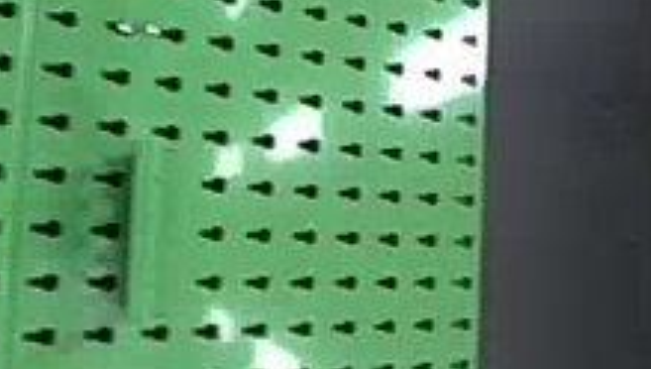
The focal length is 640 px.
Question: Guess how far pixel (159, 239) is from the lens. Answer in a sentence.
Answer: I'd say 26 inches.

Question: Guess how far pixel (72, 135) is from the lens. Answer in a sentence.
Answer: I'd say 25 inches.

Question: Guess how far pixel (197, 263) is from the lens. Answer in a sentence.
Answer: I'd say 26 inches.

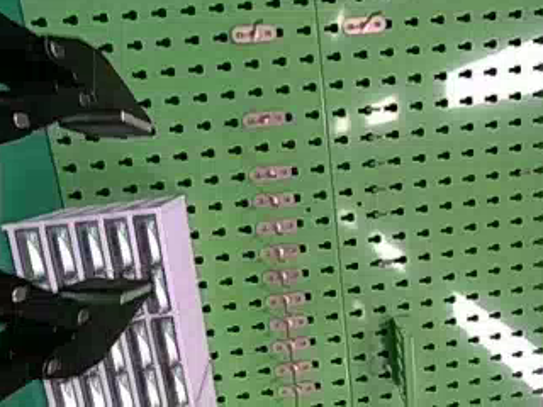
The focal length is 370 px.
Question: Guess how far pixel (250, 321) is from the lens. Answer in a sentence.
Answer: I'd say 29 inches.

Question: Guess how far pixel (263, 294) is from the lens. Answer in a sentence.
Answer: I'd say 28 inches.

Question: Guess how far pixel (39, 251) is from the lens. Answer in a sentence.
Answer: I'd say 22 inches.

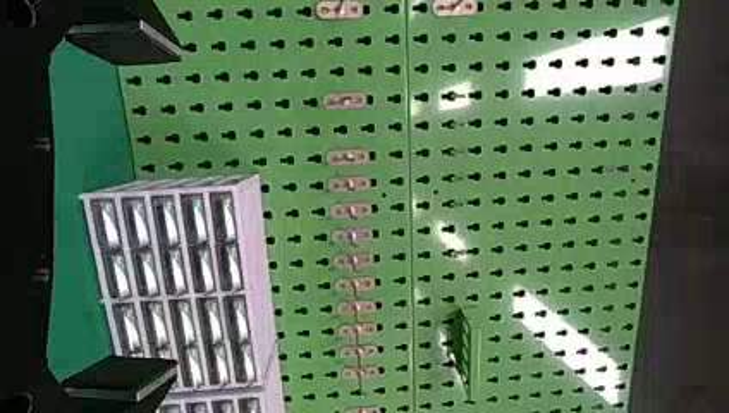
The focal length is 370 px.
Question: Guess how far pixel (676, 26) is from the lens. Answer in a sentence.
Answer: I'd say 28 inches.

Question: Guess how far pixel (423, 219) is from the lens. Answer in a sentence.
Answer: I'd say 28 inches.

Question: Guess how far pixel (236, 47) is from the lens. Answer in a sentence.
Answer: I'd say 25 inches.

